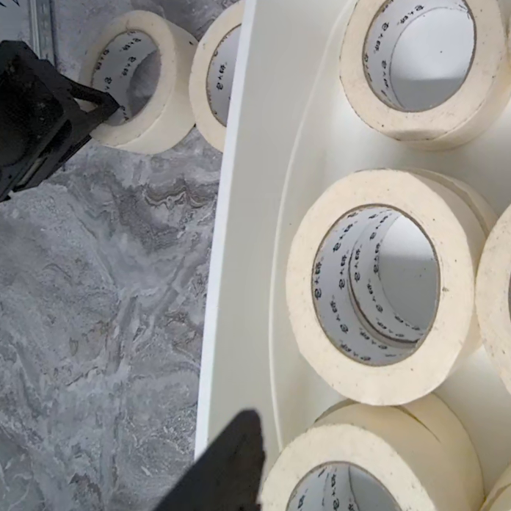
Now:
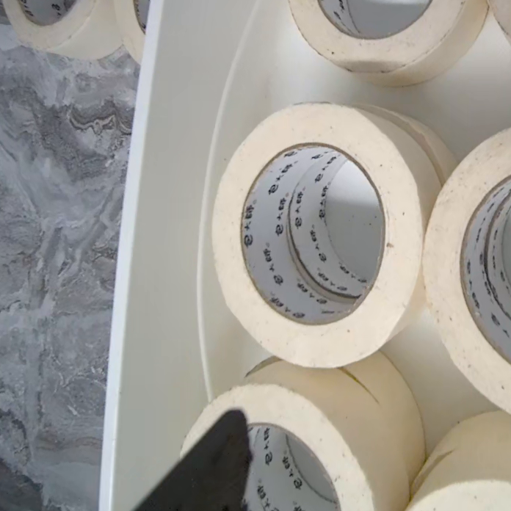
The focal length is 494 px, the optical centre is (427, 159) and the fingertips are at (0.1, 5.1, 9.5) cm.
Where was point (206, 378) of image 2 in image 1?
[277, 428]
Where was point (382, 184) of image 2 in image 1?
[435, 235]
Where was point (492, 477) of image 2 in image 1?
out of view
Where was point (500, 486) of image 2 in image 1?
out of view
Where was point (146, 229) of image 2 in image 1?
[230, 287]
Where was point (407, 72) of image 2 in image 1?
[448, 138]
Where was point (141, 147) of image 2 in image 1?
[225, 215]
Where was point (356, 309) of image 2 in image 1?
[417, 349]
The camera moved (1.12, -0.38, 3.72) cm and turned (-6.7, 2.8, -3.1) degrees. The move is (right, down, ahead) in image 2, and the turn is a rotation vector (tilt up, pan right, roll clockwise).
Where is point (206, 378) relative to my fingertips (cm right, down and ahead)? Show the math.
Match in image 1: (277, 428)
Lens distortion: small
Without the rotation = (277, 428) rotated by (6.7, -2.8, 3.1) degrees = (247, 352)
Disparity in x = 247 - 206 = 41 px
Pixels from centre = 247 - 427 = -180 px
Depth = (focal length × move right - pixels from centre × move ahead) / disparity = (494 × 1.12 - (-180) × 3.72) / 41 = (553.28 - (-669.6)) / 41 = 1222.88 / 41 = 29.8 cm
Right of the camera ≈ -13.3 cm
Down from the camera ≈ 12.3 cm
Offset = (right, down, depth) - fingertips = (-13.3, 12.3, 29.8) - (0.1, 5.1, 9.5) = (-13.4, 7.2, 20.3) cm
Would closing now pinch that exact spot? no
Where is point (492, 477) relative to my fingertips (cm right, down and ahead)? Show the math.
Match in image 1: out of view, so can't triangulate
Depth by eye ≈ 20.4 cm
Right of the camera ≈ 2.7 cm
Down from the camera ≈ 12.3 cm
Offset = (right, down, depth) - fingertips = (2.7, 12.3, 20.4) - (0.1, 5.1, 9.5) = (2.6, 7.2, 10.9) cm
Would closing now pinch that exact spot? no
